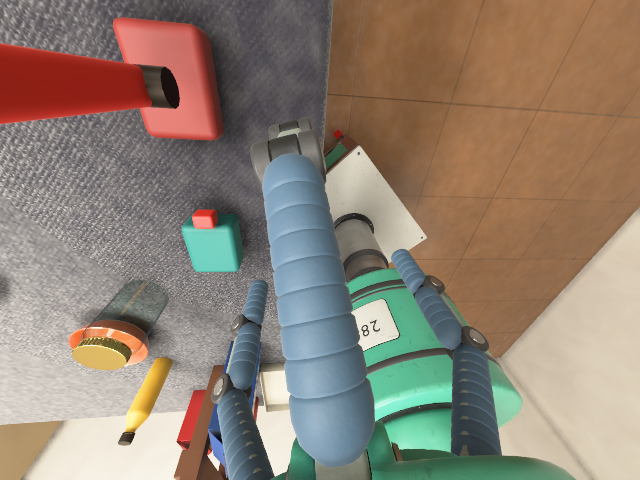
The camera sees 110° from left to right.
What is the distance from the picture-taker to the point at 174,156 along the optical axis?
0.384m

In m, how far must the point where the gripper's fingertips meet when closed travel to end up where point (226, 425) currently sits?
0.123

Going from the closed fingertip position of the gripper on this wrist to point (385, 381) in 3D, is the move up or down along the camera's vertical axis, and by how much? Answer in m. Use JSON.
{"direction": "down", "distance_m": 0.223}

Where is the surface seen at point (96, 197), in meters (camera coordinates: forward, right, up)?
(0.411, -0.408, 0.078)

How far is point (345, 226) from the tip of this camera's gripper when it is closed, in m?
0.729

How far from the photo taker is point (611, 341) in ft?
5.149

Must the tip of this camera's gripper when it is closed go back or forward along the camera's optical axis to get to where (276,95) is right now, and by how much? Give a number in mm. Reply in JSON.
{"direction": "forward", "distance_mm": 173}

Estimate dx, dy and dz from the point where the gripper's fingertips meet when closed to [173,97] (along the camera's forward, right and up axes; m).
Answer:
(0.059, -0.153, 0.146)

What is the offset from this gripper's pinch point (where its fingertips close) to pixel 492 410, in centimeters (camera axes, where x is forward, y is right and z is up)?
(-8.5, 6.9, -7.2)

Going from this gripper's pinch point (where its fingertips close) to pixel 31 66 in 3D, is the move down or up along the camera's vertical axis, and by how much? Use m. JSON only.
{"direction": "up", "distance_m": 0.091}

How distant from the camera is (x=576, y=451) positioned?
1.762 meters

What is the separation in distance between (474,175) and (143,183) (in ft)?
4.733

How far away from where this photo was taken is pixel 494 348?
2.295 meters

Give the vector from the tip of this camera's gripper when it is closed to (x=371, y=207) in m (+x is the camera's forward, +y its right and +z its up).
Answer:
(0.745, 0.210, 0.130)

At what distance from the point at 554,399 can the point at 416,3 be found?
2.969m

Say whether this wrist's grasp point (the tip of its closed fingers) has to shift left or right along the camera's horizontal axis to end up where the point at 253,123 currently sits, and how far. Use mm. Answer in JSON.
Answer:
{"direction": "left", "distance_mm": 109}

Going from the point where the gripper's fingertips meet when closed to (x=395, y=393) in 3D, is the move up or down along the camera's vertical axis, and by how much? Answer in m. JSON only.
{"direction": "down", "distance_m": 0.229}

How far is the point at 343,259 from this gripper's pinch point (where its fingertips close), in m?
0.616

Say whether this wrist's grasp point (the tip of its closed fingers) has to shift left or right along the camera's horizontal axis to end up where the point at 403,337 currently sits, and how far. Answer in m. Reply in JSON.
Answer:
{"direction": "right", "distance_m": 0.144}

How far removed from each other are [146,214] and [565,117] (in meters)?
1.760
